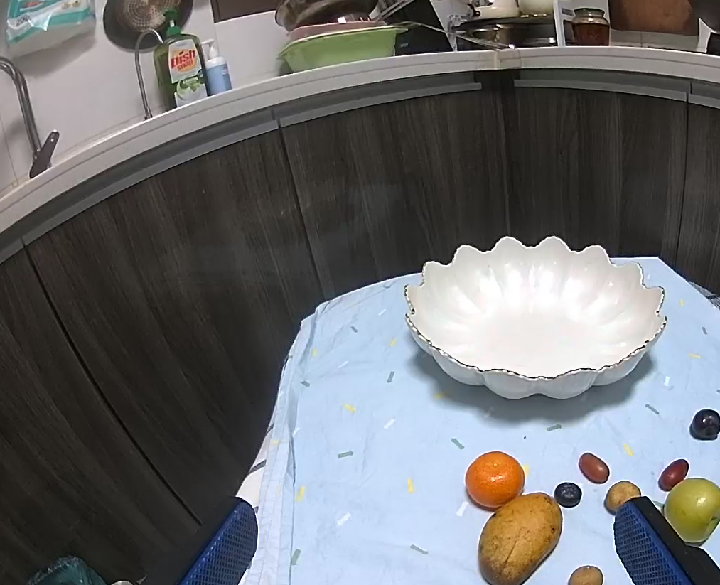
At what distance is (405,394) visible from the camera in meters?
0.433

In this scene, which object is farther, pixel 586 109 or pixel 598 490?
pixel 586 109

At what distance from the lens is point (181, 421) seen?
65.2 cm

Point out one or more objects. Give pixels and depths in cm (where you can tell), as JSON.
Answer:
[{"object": "mango", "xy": [519, 540], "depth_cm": 23.3}, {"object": "white scalloped bowl", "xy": [534, 382], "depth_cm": 33.2}, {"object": "dark plum", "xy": [706, 423], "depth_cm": 27.6}, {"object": "blueberry", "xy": [567, 494], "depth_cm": 27.4}, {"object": "green apple", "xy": [695, 508], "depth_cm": 19.9}, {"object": "sink tap", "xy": [25, 99]}]

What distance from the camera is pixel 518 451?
33.7 cm

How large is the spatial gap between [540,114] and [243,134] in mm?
504

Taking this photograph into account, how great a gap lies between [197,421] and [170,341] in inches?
5.94

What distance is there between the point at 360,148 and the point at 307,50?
1.295 ft

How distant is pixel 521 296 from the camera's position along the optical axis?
20.86 inches

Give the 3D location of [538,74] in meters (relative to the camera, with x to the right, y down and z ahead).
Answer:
(0.292, -0.405, 0.667)

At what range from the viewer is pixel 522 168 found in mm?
796

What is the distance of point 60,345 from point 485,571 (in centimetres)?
59.8

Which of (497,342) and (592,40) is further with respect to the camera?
(592,40)

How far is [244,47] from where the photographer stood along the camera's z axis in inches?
38.23

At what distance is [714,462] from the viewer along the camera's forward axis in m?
0.256

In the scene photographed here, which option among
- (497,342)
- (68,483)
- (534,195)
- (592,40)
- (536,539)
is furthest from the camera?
(592,40)

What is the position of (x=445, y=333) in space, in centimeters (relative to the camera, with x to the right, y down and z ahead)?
(9.6, 4.6, 48.4)

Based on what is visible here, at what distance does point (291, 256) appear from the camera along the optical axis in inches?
26.58
